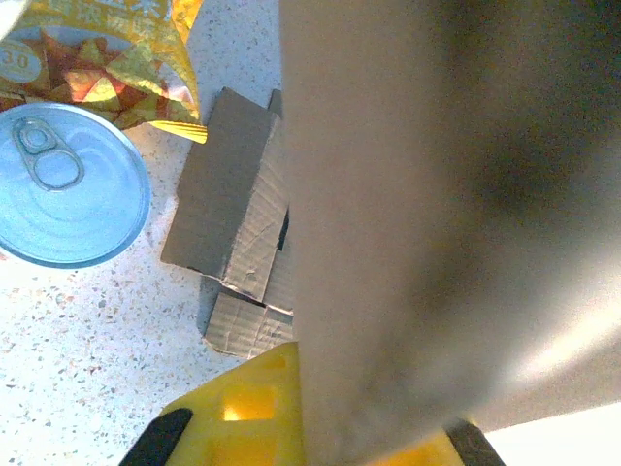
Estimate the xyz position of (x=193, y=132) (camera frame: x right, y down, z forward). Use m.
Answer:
(-0.079, -0.067, 0.253)

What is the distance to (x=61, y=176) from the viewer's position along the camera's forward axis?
167 mm

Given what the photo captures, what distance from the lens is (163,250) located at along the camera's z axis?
0.26 metres

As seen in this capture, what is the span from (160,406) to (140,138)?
0.606 feet

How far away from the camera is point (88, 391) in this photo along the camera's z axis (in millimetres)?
223

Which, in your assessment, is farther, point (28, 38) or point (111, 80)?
point (111, 80)

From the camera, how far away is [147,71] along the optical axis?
0.23 metres

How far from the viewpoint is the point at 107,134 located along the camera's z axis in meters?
0.18

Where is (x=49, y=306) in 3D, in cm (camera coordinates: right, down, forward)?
(-14.7, 4.2, 21.1)

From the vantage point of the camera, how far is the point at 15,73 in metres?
0.19

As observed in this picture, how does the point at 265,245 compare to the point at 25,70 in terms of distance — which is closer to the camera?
the point at 25,70

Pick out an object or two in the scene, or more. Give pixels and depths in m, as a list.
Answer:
- can [68, 185]: 0.169 m

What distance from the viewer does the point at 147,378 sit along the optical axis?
250mm

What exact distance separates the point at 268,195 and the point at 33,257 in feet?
0.64

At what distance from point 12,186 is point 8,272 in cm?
7.1

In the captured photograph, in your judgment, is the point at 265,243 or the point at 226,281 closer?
the point at 226,281

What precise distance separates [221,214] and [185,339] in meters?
0.10

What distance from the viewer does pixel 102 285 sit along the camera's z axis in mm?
234
